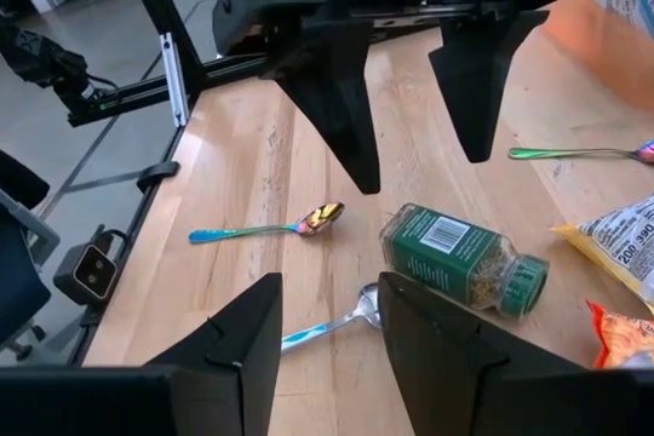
Q1. Suppose the orange bin located at x=632, y=61 gets nudged to the right in the picture; would it end up more centred?
A1. No

Q2. If you kept only the pixel columns with index below width / 2, would the orange bin located at x=632, y=61 still be visible?
A2. No

Q3. Which half of the picture (left or right) would you mask so that the green lid stays visible?
A3. Left

Q4. Of the gripper's right or left sides in the wrist camera view, which one lacks the green lid?
A4. Left

